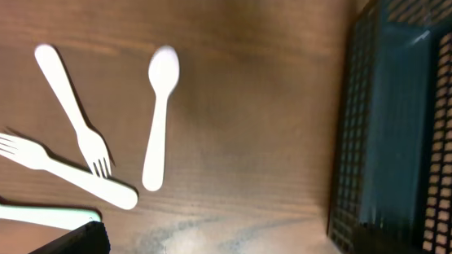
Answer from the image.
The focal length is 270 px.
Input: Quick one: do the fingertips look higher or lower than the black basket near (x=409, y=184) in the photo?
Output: Lower
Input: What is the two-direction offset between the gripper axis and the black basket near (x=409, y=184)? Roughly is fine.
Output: 21 centimetres to the right, 11 centimetres down
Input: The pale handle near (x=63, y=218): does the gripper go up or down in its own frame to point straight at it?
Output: Down
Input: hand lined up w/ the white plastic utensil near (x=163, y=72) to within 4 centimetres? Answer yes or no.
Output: No
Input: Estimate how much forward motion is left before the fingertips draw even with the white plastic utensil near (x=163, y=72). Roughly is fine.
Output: 23 centimetres
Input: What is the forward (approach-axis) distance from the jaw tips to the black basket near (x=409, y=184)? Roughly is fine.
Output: 18 centimetres
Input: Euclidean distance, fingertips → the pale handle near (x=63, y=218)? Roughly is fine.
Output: 26 centimetres
